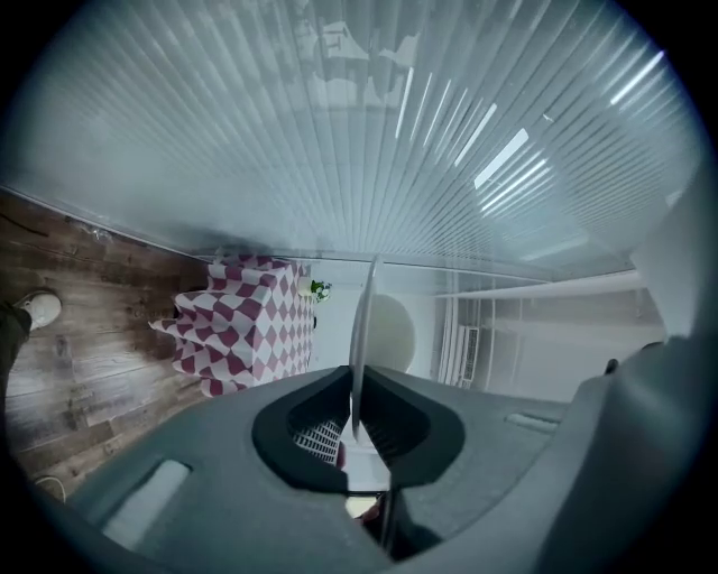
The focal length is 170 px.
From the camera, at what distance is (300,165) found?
0.271m

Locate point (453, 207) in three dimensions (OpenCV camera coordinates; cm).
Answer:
(22.5, -18.3, 34.4)

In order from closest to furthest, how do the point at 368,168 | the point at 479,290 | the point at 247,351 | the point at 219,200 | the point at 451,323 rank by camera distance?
1. the point at 368,168
2. the point at 219,200
3. the point at 247,351
4. the point at 479,290
5. the point at 451,323

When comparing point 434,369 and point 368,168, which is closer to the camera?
point 368,168

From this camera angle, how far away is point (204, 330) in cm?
52.4

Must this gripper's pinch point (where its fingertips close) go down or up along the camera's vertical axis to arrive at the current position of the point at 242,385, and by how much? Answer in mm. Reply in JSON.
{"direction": "down", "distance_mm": 309}

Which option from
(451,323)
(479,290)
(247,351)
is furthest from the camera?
(451,323)

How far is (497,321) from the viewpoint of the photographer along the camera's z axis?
7.514ft

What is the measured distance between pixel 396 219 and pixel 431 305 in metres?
3.058

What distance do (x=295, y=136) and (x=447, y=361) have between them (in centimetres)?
349.4

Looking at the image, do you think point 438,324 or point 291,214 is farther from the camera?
point 438,324

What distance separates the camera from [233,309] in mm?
546

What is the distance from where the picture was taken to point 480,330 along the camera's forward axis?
265.4cm

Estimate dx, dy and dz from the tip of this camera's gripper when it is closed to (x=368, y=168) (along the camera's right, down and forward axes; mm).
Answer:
(12, -268, 162)

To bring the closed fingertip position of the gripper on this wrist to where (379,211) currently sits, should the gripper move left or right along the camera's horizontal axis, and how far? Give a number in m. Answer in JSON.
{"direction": "right", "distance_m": 0.048}

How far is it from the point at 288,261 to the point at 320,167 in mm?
562

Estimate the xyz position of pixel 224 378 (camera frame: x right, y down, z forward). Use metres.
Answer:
(-0.491, 0.344, 0.485)

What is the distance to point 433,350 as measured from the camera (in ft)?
10.296

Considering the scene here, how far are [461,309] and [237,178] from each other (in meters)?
3.389

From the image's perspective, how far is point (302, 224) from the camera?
1.667 feet

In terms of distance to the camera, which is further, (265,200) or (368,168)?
(265,200)

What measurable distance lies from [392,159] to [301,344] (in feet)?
3.338

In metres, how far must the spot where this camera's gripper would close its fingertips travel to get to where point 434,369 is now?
3.813

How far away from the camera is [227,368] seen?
1.627ft

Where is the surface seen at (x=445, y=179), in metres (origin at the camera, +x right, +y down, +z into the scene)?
(0.165, -0.199, 0.265)

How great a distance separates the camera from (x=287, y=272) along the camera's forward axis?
0.742 m

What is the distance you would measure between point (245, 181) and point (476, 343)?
3.180 m
